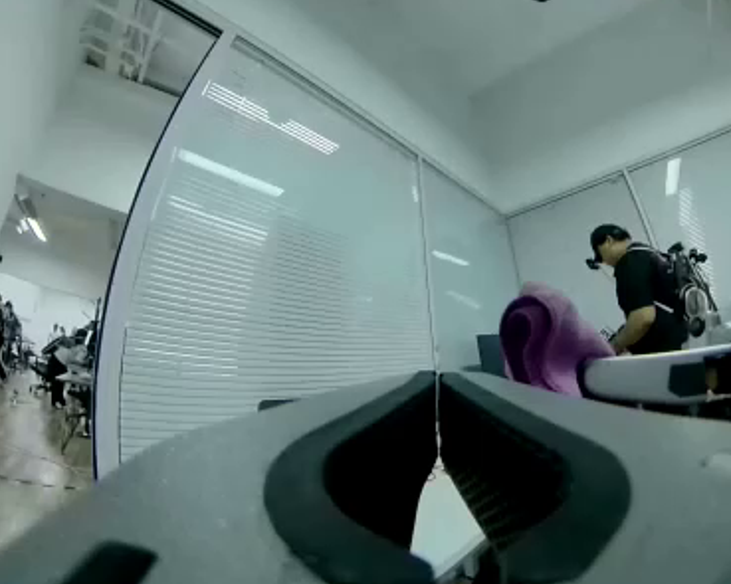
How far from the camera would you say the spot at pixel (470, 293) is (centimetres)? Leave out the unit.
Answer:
184.5
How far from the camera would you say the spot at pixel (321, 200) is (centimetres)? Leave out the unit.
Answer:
125.5
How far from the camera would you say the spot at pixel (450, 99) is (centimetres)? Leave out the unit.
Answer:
232.1
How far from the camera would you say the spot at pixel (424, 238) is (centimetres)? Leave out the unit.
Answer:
166.9
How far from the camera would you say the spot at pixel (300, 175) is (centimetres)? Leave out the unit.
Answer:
120.0
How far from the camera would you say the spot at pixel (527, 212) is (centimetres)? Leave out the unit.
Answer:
236.4
